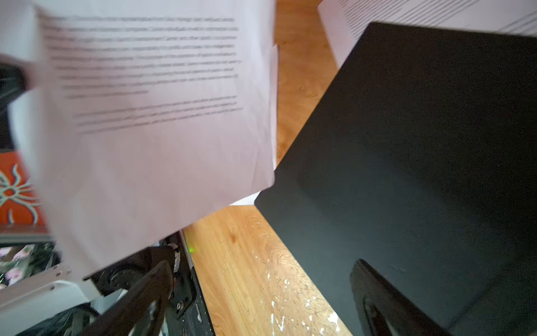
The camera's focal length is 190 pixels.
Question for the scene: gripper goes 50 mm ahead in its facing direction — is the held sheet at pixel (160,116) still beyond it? Yes.
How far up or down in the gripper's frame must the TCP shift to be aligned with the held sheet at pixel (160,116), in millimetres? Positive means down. -52
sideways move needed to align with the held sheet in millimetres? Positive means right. -77
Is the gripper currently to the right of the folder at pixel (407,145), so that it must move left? No.
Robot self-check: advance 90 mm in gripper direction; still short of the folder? Yes.
